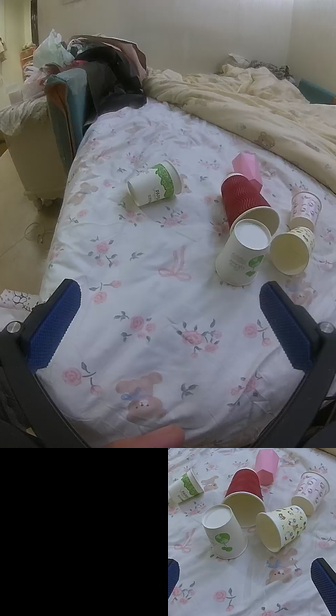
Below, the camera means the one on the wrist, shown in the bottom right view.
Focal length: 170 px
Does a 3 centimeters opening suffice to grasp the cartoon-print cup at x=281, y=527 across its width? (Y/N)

N.

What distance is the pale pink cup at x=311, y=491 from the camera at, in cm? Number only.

30.8

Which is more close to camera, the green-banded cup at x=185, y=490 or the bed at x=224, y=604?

bed

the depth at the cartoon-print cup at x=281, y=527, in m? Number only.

0.253

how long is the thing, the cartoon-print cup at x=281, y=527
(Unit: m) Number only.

0.088

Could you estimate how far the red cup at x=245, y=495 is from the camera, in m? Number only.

0.297

